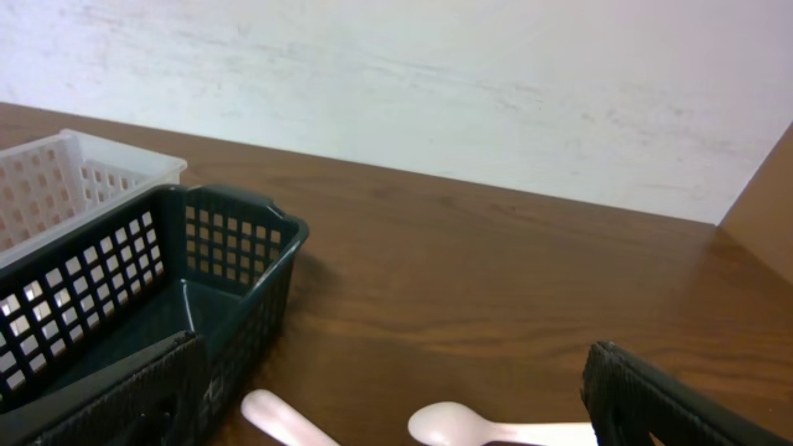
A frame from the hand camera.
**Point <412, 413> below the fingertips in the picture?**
yes

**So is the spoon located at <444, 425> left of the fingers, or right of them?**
right

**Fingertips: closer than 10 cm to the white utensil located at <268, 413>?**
no

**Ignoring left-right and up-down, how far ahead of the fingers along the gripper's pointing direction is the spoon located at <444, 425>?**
11.2 cm

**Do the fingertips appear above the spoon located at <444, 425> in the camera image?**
yes

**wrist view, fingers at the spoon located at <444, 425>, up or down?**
down

